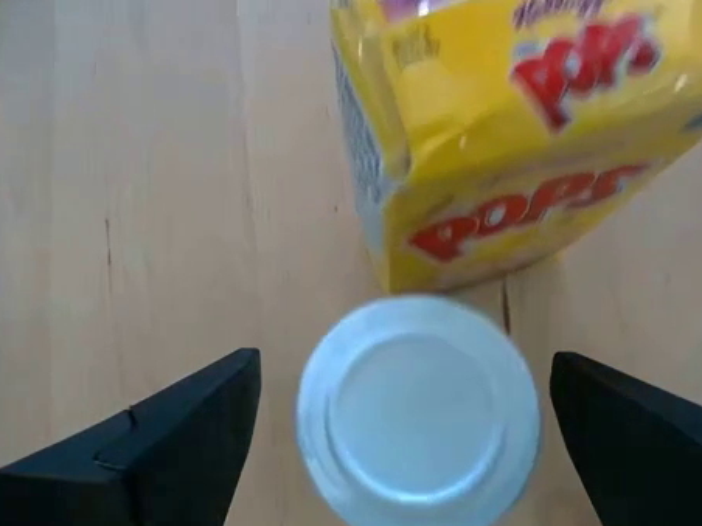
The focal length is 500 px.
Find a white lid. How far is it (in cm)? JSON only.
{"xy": [420, 404], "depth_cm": 9.1}
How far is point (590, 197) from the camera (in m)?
0.13
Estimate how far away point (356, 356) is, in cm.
9.4
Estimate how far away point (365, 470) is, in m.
0.09
